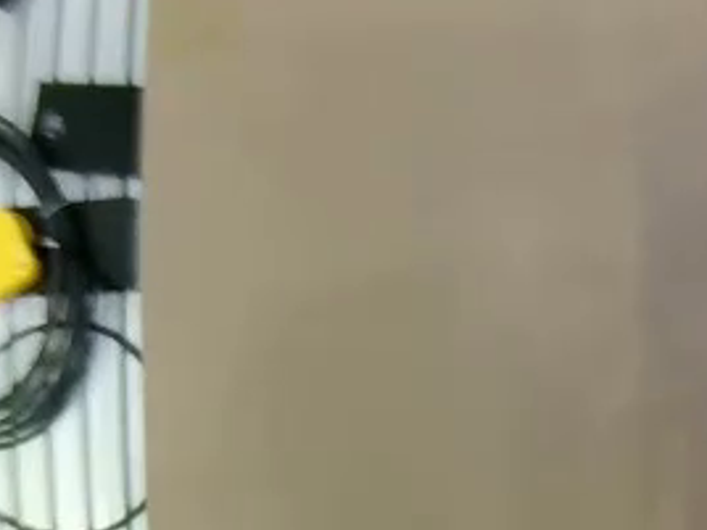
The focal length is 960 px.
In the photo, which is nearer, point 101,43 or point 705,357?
point 705,357

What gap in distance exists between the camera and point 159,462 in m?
0.42

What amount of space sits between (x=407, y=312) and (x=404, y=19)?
0.12 metres

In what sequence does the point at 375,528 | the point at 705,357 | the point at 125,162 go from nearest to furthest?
the point at 705,357, the point at 375,528, the point at 125,162

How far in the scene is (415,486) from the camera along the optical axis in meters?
0.39

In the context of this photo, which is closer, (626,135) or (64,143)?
(626,135)

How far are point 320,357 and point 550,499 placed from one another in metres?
0.11

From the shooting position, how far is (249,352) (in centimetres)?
41.2

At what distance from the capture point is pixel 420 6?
0.40 m

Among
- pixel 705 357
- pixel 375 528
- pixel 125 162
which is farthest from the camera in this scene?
pixel 125 162

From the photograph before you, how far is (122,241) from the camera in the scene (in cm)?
58.6

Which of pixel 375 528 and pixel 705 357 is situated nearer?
pixel 705 357

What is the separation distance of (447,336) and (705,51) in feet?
0.52

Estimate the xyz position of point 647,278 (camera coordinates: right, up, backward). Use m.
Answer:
(0.115, -0.004, -0.364)

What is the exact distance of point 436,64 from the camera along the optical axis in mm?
396

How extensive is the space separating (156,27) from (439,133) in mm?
148

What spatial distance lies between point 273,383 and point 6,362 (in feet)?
0.93

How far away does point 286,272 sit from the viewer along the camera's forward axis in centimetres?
40.9

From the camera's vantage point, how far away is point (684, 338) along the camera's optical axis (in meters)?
0.36

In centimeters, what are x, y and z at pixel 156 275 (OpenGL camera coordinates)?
(-8.9, -0.4, -42.9)

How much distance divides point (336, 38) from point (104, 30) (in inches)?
10.51

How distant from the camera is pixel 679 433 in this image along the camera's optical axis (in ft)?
1.17

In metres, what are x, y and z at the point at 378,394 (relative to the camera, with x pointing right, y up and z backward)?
(0.010, -0.053, -0.393)
